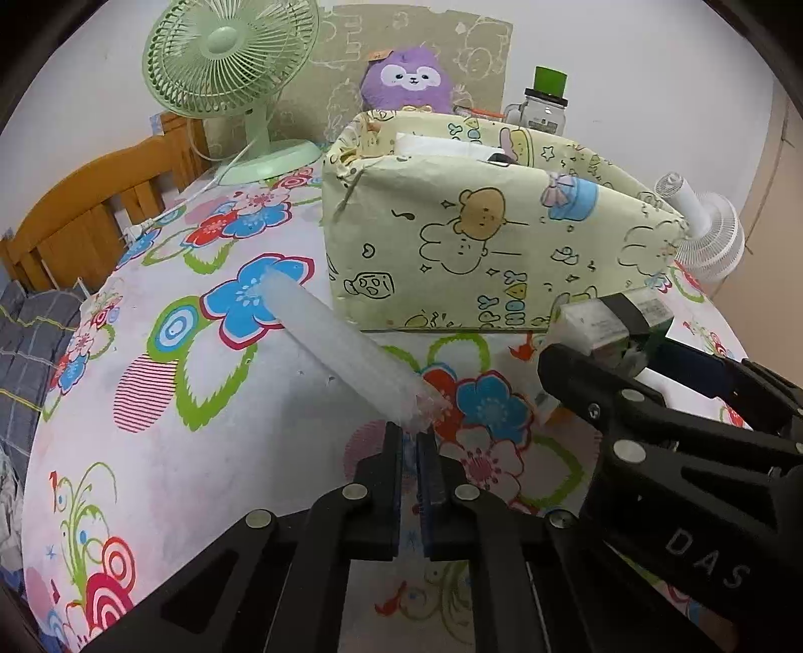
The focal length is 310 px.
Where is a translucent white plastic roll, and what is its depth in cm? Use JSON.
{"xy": [377, 377], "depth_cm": 14.3}
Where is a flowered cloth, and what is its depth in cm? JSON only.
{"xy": [185, 416], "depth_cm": 13.6}
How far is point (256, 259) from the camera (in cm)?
22.0
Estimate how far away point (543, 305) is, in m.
0.155
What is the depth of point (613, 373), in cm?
7.8
